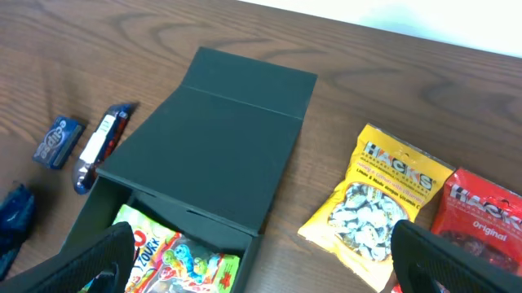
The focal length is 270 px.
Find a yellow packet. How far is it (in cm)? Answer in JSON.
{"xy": [395, 177], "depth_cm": 31.4}
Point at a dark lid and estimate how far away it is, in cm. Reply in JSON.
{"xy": [204, 155], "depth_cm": 32.6}
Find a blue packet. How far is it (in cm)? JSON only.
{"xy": [64, 133], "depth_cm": 39.2}
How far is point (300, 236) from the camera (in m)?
0.334
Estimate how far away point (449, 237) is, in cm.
29.1
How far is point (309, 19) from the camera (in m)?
0.433
